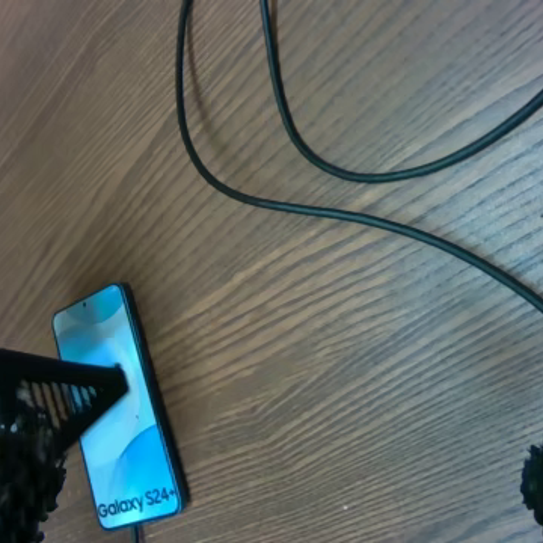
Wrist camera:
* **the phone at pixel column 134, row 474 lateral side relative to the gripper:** left
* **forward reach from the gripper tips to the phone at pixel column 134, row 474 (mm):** 164
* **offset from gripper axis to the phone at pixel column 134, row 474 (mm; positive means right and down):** (-112, 186)
